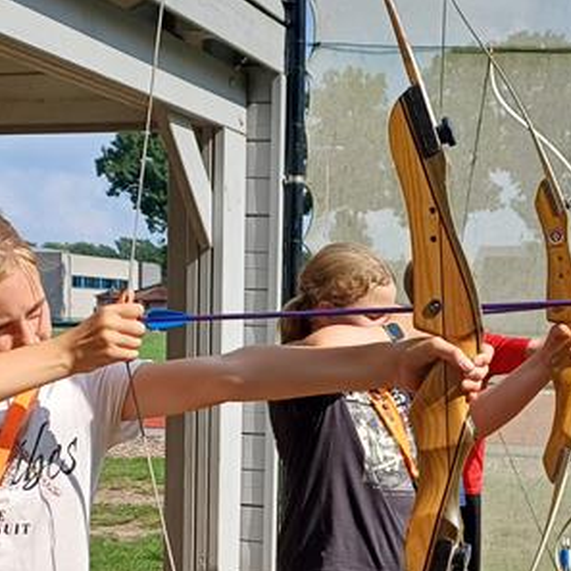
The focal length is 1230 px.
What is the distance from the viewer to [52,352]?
5.00 feet

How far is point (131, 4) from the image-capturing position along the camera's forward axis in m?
3.77

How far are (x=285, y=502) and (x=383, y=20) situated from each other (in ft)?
8.26

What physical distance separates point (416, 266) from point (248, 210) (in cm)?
308

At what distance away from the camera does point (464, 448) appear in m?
1.59

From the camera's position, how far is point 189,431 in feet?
14.8

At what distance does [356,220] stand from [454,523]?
9.85ft

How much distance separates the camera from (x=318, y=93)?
15.3 feet

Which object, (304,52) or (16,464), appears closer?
(16,464)

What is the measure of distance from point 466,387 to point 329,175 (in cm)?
309

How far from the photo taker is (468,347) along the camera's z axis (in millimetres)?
1596

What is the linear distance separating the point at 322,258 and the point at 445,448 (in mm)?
865

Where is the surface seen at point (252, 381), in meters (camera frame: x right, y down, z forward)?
(-0.04, 0.13, 1.70)

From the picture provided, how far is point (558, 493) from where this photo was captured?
2.35m

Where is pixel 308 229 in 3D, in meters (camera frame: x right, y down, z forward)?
(0.09, -0.20, 4.59)

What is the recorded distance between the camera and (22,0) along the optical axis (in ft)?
10.5

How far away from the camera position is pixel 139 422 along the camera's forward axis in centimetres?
178

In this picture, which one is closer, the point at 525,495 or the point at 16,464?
the point at 16,464

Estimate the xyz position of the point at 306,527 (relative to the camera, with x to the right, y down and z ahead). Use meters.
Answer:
(0.04, 0.47, 2.36)

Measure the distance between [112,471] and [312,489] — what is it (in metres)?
9.39

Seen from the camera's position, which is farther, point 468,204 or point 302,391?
point 468,204
